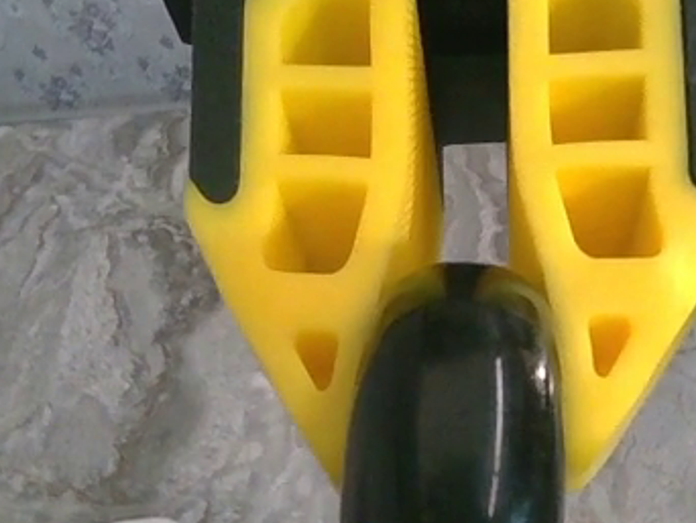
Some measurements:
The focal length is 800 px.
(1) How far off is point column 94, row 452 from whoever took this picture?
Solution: Somewhere near 0.451 m.
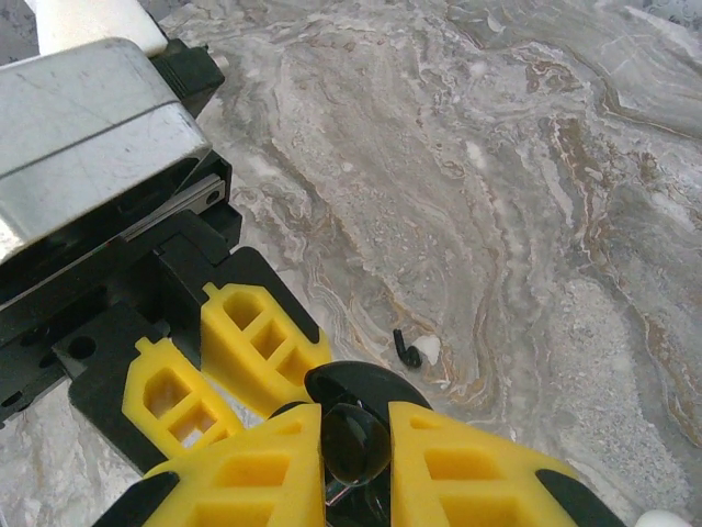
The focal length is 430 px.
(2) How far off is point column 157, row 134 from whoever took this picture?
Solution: Somewhere near 0.071 m.
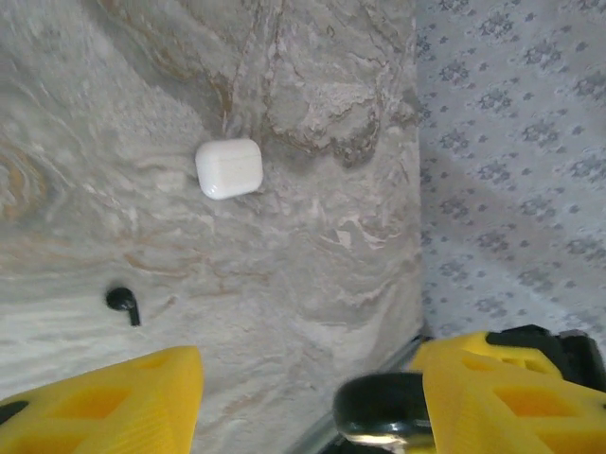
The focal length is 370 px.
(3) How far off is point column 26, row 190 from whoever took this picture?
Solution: Somewhere near 0.204 m.
